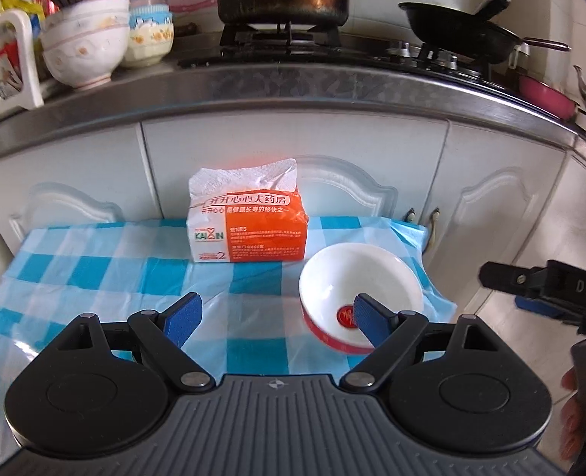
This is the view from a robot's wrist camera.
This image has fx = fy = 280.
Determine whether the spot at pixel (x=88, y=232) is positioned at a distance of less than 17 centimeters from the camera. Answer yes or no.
no
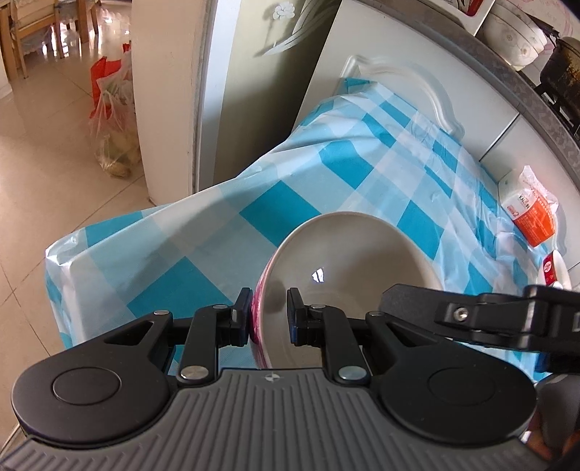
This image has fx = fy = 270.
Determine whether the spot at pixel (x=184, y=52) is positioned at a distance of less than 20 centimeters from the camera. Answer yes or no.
no
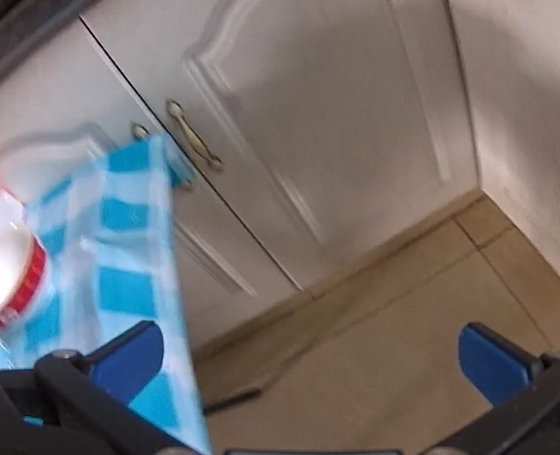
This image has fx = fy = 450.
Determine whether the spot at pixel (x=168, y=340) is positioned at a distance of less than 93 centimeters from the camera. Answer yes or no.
yes
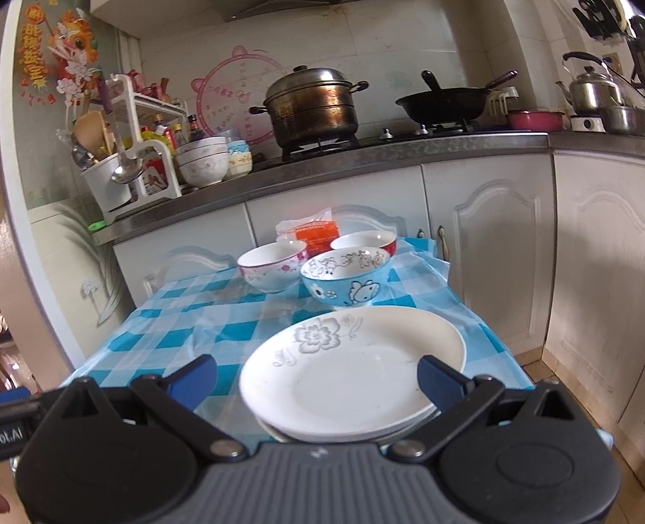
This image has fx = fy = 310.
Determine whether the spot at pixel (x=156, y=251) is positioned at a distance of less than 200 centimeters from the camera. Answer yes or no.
yes
